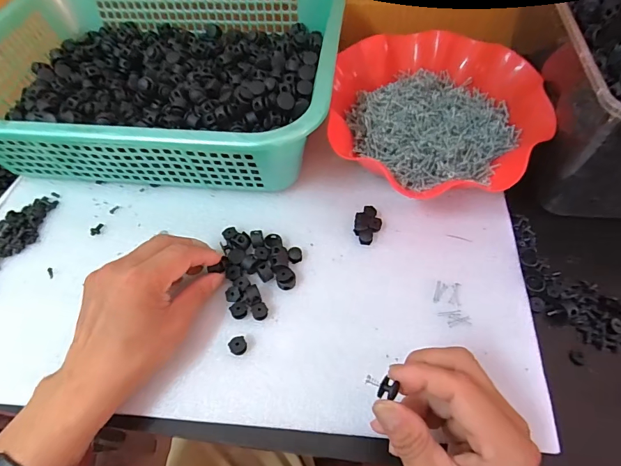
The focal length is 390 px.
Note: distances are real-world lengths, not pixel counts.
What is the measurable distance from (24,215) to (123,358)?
9.34 inches

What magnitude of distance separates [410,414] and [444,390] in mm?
25

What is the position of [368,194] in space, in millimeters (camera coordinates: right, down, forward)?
(60, -40, 408)

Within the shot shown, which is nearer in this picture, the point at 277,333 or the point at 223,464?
the point at 277,333

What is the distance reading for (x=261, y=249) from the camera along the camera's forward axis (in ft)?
1.199

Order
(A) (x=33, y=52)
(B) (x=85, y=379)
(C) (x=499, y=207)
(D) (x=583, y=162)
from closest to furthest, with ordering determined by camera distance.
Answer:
(B) (x=85, y=379) < (D) (x=583, y=162) < (C) (x=499, y=207) < (A) (x=33, y=52)

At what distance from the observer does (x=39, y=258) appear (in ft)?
1.268

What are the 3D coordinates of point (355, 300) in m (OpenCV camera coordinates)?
(0.040, 0.059, 0.348)

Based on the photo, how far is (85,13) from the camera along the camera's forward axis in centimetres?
54.2

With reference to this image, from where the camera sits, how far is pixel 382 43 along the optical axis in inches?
18.18

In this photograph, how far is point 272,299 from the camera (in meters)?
0.347

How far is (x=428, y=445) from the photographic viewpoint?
0.226 metres

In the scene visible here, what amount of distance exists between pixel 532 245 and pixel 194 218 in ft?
1.092

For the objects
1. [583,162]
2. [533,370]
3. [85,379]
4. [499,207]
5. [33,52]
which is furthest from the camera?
[33,52]

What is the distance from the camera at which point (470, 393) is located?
0.217 m

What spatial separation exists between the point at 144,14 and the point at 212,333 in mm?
451

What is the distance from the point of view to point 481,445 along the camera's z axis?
0.207 metres

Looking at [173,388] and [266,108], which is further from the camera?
[266,108]

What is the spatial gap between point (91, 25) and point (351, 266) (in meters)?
0.499

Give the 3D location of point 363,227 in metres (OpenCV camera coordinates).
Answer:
(0.051, -0.006, 0.376)

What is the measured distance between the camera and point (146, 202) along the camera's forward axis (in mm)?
421

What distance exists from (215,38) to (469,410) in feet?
1.689
